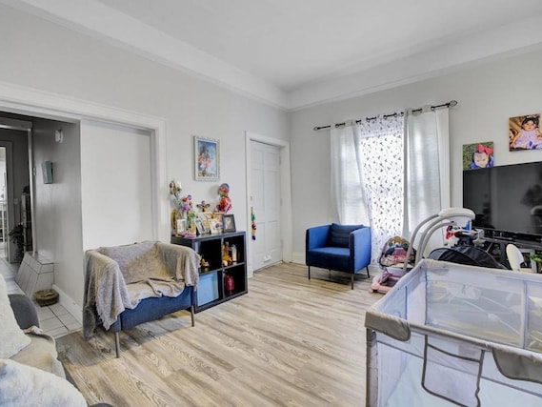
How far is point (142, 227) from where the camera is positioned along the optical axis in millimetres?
2924

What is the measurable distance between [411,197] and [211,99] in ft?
9.26

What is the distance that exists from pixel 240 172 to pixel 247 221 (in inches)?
27.2

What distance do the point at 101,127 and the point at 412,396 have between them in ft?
9.80

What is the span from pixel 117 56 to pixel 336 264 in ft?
10.7

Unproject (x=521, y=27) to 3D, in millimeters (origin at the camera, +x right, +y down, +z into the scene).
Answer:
(2545, -1793, 2918)

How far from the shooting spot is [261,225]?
14.6 ft

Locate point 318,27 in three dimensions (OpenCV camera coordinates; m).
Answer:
(0.49, -1.83, 2.94)

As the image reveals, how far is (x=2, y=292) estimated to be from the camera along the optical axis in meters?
1.35

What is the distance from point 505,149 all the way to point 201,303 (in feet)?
12.1

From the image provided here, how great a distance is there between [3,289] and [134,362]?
1027 millimetres

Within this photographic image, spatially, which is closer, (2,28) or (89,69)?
(2,28)

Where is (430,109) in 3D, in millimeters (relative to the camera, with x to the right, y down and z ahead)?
(1942, -1153, 3482)

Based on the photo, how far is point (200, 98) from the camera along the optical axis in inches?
133

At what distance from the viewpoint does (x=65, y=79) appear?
227 cm

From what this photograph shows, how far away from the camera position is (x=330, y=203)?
437 cm

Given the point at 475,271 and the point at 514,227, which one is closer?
the point at 475,271

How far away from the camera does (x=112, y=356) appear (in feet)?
6.85

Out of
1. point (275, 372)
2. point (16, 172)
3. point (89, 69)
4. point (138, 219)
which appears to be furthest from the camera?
point (16, 172)

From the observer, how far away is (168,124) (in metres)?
3.03

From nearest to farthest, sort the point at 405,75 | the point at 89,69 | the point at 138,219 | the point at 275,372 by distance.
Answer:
the point at 275,372
the point at 89,69
the point at 138,219
the point at 405,75

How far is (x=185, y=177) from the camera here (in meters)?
3.20

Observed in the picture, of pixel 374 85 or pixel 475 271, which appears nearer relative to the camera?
pixel 475 271
